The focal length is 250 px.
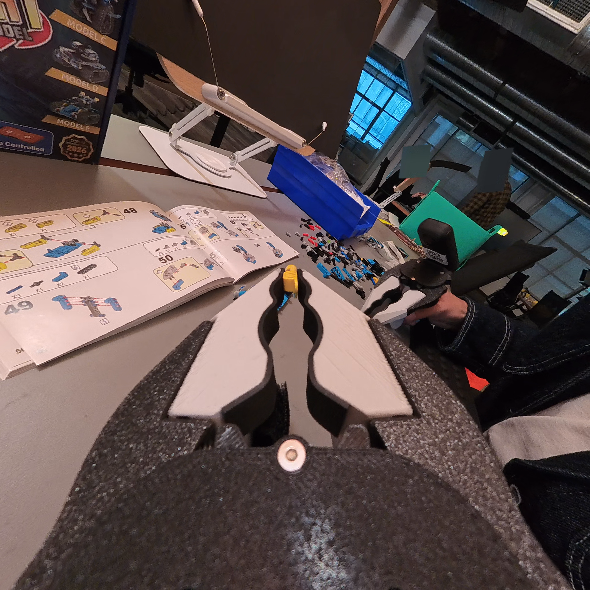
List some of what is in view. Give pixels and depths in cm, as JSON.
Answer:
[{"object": "blue bin", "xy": [322, 194], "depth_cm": 60.9}, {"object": "white stand", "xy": [204, 156], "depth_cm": 50.0}, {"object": "open instruction booklet", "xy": [127, 265], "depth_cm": 21.0}, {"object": "grey table", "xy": [64, 415], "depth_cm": 13.5}]

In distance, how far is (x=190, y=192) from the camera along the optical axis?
38.7 cm

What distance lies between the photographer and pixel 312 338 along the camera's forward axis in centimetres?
10.9

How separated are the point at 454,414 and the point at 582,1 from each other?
4.050 m

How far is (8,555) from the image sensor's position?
0.099 meters

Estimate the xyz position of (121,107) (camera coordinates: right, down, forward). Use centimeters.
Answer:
(-139.3, -150.4, 198.5)

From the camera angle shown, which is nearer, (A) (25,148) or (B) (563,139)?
(A) (25,148)

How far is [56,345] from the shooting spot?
0.151m

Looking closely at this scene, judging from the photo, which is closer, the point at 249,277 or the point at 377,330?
the point at 377,330

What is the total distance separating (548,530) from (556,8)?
4007 mm

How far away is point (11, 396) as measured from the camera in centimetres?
12.9

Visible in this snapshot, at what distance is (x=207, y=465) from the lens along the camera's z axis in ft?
0.163

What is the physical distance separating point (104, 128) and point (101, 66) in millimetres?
61

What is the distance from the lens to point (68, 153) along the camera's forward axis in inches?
10.79

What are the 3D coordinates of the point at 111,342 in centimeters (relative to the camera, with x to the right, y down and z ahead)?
(-12.9, 3.4, 17.4)

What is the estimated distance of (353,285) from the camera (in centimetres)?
48.7

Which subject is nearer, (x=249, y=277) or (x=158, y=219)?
(x=158, y=219)

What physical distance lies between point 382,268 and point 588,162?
573.1cm
